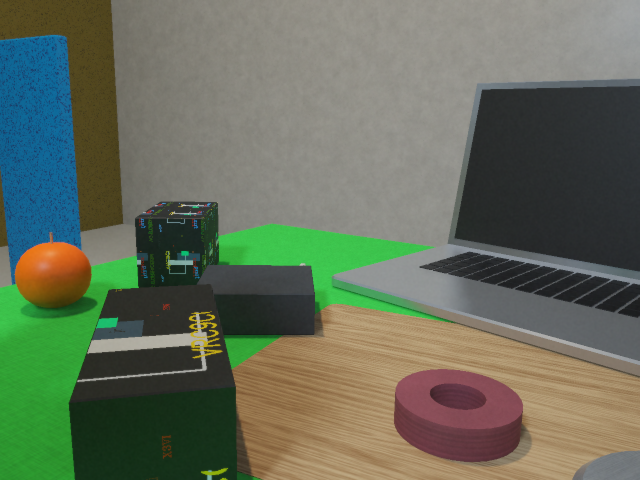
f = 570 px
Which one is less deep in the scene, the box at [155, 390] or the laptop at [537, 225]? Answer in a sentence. The nearer to the camera, of the box at [155, 390] and the laptop at [537, 225], is the box.
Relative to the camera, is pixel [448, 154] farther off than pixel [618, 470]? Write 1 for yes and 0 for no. 1
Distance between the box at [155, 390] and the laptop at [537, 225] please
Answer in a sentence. The box at [155, 390] and the laptop at [537, 225] sit about 55.9 cm from each other.
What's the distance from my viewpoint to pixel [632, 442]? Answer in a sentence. The camera sees pixel [632, 442] at a depth of 31.9 cm.
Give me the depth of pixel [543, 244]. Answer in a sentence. The depth of pixel [543, 244] is 67.8 cm.
